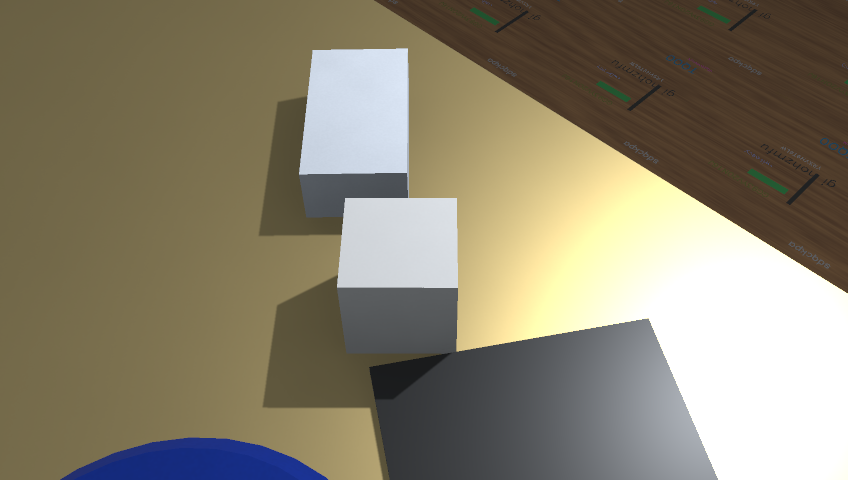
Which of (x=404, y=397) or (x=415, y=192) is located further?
(x=415, y=192)

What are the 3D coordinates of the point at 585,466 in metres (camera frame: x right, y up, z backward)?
(0.047, -0.066, -0.265)

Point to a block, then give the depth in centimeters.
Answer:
[355,129], 32.8 centimeters

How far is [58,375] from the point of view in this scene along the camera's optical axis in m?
0.290

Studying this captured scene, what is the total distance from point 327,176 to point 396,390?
80 mm

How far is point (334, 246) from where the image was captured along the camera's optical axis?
322mm

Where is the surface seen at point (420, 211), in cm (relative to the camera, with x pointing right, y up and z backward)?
(-0.1, 0.9, -28.5)

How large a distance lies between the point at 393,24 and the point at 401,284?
0.175 metres

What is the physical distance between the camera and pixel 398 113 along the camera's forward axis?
0.333 meters

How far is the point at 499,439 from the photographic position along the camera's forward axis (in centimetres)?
27.0

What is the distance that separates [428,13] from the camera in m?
1.483

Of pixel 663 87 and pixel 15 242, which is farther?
pixel 663 87

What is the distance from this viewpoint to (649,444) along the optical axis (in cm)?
26.9

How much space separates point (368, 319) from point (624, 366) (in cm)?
8.2

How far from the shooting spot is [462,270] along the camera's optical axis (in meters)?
0.315

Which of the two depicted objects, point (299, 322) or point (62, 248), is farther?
point (62, 248)

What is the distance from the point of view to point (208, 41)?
0.398 metres

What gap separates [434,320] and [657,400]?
72 millimetres
